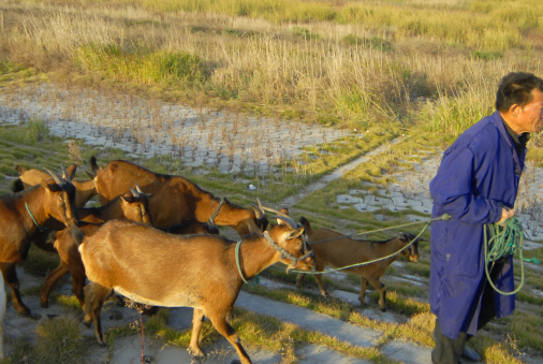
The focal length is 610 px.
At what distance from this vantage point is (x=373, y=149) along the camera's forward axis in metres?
12.5

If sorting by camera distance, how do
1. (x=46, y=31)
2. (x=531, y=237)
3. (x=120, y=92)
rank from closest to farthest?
(x=531, y=237), (x=120, y=92), (x=46, y=31)

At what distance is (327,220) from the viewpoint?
8.89 meters

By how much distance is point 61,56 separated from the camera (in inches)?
684

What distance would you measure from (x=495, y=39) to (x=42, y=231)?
77.7 ft

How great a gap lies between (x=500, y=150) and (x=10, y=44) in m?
17.0

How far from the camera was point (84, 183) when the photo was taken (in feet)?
22.5

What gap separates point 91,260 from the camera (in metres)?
4.90

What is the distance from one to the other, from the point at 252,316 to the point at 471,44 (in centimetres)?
2257

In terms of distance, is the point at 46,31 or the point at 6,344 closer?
the point at 6,344

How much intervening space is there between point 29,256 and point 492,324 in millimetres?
4771

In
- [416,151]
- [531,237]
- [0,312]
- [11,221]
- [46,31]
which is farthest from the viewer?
[46,31]

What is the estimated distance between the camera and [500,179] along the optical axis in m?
4.85

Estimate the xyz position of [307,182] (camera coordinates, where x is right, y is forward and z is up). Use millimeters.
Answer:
(588, 10479, 16)

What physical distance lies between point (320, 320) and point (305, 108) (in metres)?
9.49

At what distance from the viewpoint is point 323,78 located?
1577 cm

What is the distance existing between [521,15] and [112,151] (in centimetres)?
2871

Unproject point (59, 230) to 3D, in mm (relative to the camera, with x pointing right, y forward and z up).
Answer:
(-1991, 5573, -454)

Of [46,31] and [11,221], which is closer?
[11,221]

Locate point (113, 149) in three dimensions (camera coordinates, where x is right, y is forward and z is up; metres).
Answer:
(-2.99, 11.17, 0.61)

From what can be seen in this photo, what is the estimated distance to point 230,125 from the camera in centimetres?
1334

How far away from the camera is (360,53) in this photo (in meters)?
17.3

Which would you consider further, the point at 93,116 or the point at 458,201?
the point at 93,116
